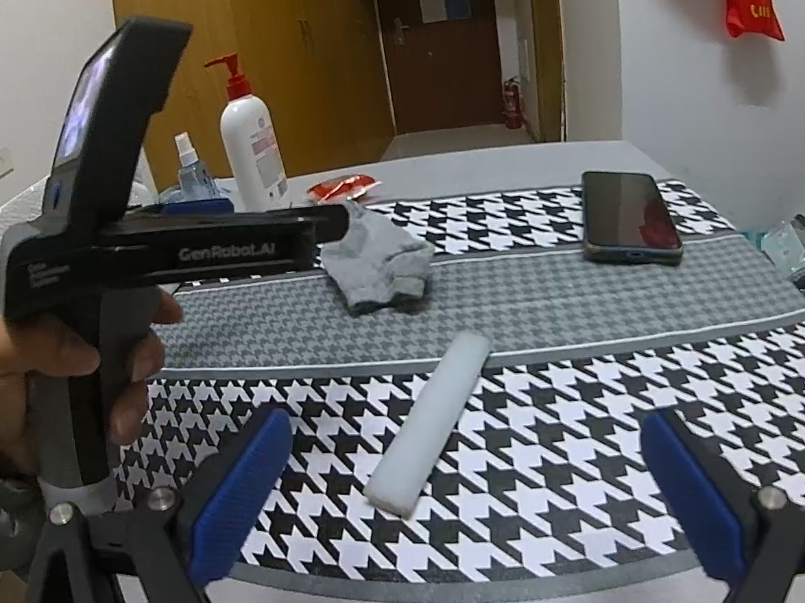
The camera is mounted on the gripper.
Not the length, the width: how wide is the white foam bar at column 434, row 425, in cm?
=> Probably around 2.2 centimeters.
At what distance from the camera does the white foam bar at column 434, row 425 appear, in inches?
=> 7.4 inches, roughly.
